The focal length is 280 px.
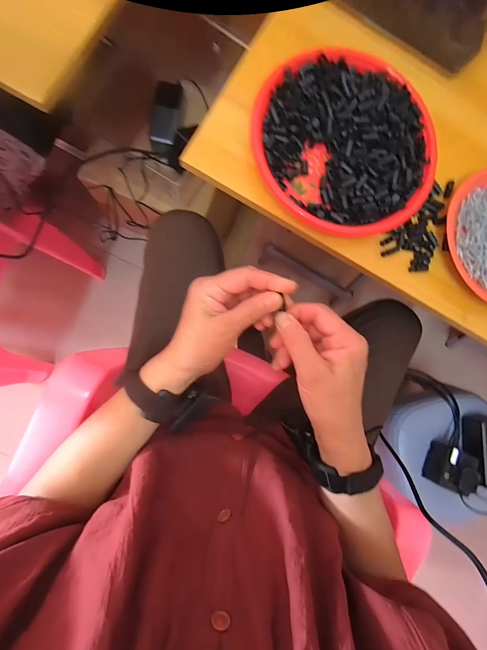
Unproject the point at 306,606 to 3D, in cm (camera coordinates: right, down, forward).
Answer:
(4.3, 19.0, 19.1)

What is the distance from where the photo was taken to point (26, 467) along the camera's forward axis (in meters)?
0.315

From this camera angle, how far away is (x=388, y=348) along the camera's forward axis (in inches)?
18.68

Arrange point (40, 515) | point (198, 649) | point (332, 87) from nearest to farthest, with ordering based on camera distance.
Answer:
1. point (198, 649)
2. point (40, 515)
3. point (332, 87)

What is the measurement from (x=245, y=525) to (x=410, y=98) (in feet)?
1.728

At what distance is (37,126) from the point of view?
0.455 meters

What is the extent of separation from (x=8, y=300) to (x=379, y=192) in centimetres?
79.7

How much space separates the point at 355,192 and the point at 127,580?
42.4 centimetres

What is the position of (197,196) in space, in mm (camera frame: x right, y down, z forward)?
(-102, -283, 620)

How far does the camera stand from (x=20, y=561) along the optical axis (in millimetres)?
188

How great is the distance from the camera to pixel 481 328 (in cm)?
38.3

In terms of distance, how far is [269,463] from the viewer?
30.0cm

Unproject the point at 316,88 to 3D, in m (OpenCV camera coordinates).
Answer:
(0.089, -0.287, 0.343)

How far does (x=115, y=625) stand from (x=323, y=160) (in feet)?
1.542

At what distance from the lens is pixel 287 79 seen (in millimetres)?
349

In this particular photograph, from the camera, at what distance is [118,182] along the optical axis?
0.594 m

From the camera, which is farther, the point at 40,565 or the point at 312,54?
the point at 312,54

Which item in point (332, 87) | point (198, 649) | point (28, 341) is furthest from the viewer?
point (28, 341)

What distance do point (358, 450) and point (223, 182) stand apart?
1.111ft

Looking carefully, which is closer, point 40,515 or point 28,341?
point 40,515

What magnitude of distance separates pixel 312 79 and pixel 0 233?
470mm

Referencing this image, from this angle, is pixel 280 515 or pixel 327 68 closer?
pixel 280 515

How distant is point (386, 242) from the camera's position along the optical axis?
371 millimetres
